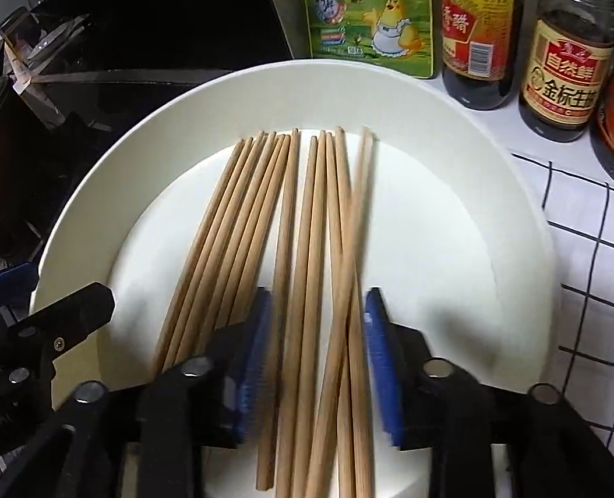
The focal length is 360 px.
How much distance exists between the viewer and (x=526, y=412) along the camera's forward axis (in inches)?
2.49

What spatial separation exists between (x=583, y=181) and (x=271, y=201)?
21.5 cm

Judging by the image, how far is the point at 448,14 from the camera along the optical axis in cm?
20.2

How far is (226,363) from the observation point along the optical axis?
85 millimetres

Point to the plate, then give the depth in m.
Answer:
(490,200), 0.167 m

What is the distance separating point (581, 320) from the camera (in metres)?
0.171

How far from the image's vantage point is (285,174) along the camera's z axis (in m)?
0.240

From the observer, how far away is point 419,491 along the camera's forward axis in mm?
129

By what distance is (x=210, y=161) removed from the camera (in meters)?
0.269

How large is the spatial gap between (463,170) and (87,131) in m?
0.386

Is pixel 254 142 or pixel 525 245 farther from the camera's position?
pixel 254 142

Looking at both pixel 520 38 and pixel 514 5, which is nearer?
pixel 514 5

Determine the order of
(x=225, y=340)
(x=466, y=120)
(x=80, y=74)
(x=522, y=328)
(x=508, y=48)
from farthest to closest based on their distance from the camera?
(x=80, y=74) → (x=508, y=48) → (x=466, y=120) → (x=522, y=328) → (x=225, y=340)

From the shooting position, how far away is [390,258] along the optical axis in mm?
199

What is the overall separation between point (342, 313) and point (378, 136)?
123 millimetres

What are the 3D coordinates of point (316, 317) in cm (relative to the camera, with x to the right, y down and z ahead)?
(0.5, 3.7, 19.3)

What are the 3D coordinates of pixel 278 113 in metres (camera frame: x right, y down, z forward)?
(-0.021, -0.098, 0.247)

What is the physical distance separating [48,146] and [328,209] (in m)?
0.300
